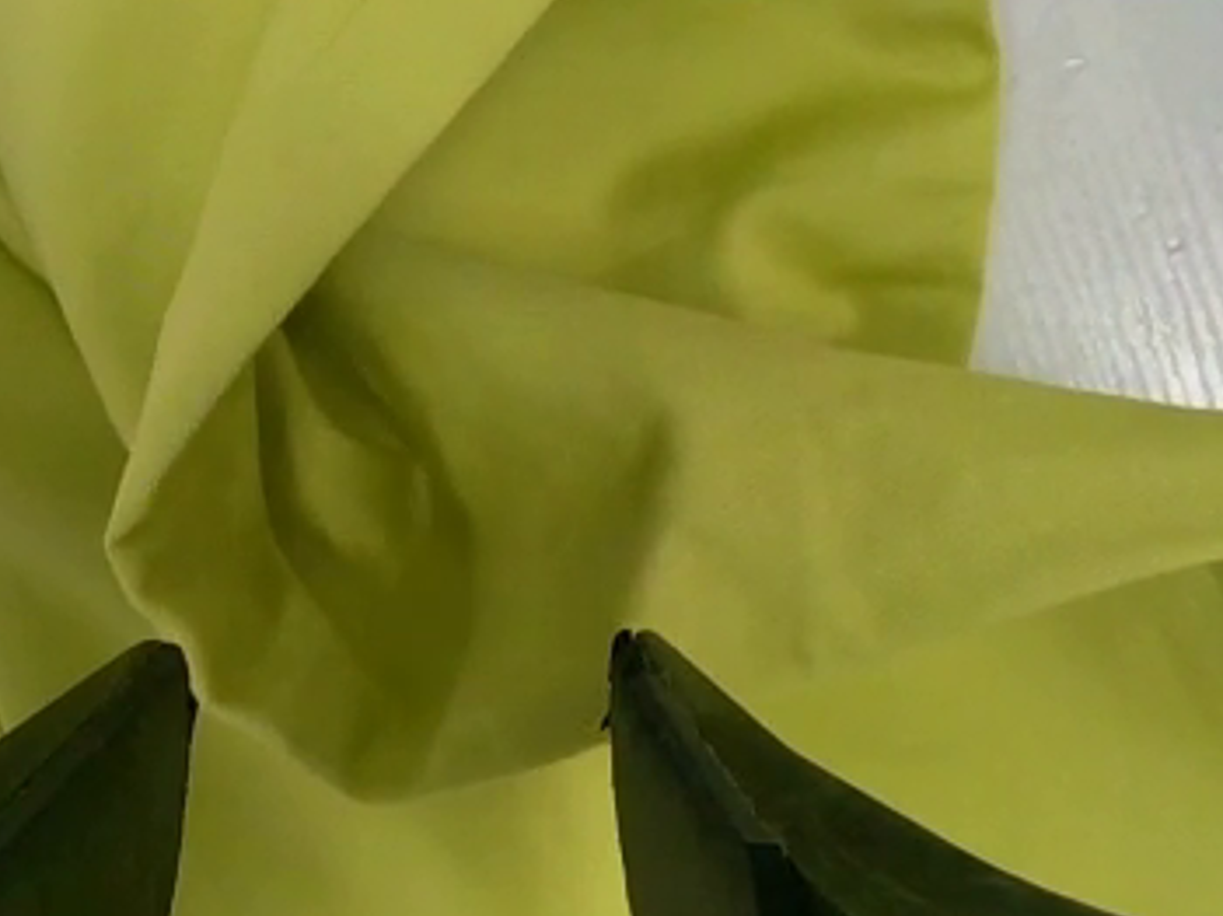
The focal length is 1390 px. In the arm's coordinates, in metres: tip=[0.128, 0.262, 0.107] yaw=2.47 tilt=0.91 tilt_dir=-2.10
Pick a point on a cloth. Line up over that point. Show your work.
Cloth: at (365, 120)
Going straight down, the gripper lands at: (463, 635)
Error right in the image ≈ -0.002 m
Error up in the image ≈ 0.059 m
Image right, in the arm's axes = (cos(yaw), sin(yaw)) = (cos(2.47), sin(2.47)) = (-0.783, 0.622)
Image up, in the arm's axes = (-sin(yaw), cos(yaw)) = (-0.622, -0.783)
Move = error right × image right + error up × image up = -0.002 × (-0.783, 0.622) + 0.059 × (-0.622, -0.783) = (-0.035, -0.047) m
Goal = tip + move = (0.128, 0.262) + (-0.035, -0.047) = (0.093, 0.215) m
Length of the move = √((-0.035)² + (-0.047)²) = 0.059 m
Already lined up (within 0.02 m)? 0.059 ≥ 0.02, so no
